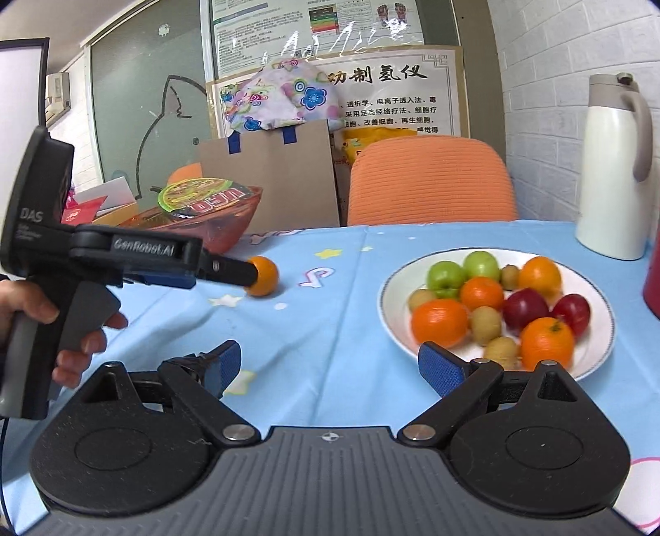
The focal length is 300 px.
[request] Depth estimate for the spot at x=491, y=111, please. [millimeters] Return JSON.
[reply] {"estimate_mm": 867}
[request] Distance of the spot at x=255, y=385 from the lens in millimeters? Return JSON.
[reply] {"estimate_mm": 212}
[request] The spot at x=291, y=382 vs the spot at x=486, y=112, which is nearer the lens? Return JSON.
[reply] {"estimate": "spot at x=291, y=382"}
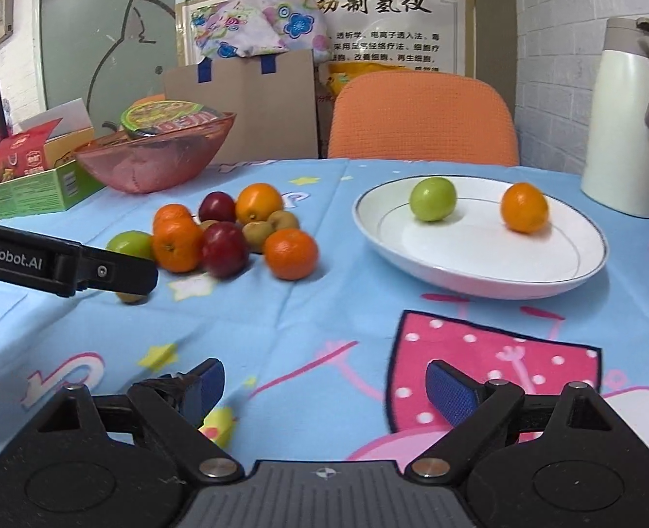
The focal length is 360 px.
[request] Depth estimate for the spot at x=515, y=111, please. [millimeters] Return JSON.
[reply] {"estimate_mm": 946}
[request] Distance of the spot at x=175, y=186 from the lens in millimeters? Return JSON.
[reply] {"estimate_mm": 485}
[request] The spot at x=496, y=41 vs the spot at x=277, y=414, which is nearer the lens? Return JSON.
[reply] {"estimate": "spot at x=277, y=414"}
